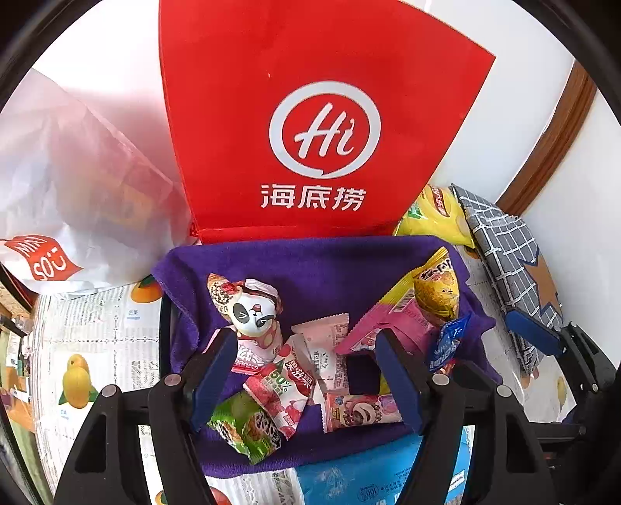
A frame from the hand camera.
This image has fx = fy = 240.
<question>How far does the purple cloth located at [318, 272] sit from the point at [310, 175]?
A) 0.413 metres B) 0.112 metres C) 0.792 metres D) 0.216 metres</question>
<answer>B)</answer>
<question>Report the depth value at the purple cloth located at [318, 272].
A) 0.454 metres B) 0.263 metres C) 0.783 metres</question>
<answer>B)</answer>
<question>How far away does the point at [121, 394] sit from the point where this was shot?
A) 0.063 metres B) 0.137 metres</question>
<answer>A)</answer>
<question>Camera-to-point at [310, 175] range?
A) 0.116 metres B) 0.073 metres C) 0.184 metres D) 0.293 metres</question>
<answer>C)</answer>
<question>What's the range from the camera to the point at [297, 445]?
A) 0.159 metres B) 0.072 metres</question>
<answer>A)</answer>
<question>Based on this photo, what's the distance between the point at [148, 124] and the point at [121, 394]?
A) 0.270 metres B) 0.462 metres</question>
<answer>A)</answer>
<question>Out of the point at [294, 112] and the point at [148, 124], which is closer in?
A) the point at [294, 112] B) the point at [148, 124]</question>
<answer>A)</answer>
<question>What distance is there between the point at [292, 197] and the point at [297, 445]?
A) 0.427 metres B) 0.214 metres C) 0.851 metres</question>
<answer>B)</answer>
